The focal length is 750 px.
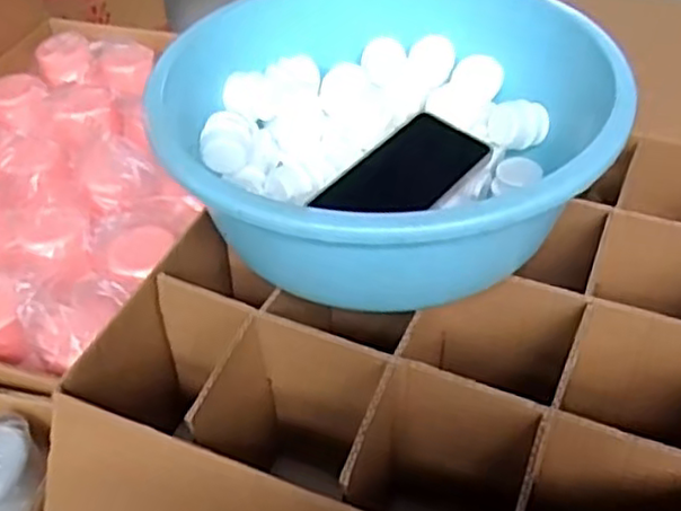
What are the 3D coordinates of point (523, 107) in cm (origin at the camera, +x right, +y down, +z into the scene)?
(16.0, -12.9, 66.2)

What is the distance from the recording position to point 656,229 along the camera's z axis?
2.083ft

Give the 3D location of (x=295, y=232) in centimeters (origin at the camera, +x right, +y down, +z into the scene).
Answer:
(-2.7, -1.4, 45.7)

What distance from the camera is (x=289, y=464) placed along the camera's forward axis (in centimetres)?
66.7

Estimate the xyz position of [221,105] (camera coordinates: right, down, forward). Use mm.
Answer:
(-104, -130, 650)

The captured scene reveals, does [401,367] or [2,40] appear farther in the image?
[2,40]

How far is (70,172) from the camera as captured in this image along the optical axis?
0.927 m

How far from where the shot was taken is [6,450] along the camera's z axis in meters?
0.630

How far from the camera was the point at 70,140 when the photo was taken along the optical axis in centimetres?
96.5

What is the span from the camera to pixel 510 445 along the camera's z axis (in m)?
0.530

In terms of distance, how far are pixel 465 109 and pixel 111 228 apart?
412mm

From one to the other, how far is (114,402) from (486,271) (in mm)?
307

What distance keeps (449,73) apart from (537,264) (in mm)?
191

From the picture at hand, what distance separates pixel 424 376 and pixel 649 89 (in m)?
0.527

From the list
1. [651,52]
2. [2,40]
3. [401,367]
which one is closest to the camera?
[401,367]

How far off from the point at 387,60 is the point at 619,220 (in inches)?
10.06

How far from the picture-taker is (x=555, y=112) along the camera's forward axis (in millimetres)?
660

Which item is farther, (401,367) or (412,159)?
(412,159)

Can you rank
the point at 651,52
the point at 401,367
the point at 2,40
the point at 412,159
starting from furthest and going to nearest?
the point at 2,40
the point at 651,52
the point at 412,159
the point at 401,367

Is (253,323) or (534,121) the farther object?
(534,121)

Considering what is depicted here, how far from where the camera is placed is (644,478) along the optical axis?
0.491m

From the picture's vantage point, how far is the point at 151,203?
875 millimetres

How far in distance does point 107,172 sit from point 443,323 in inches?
19.58
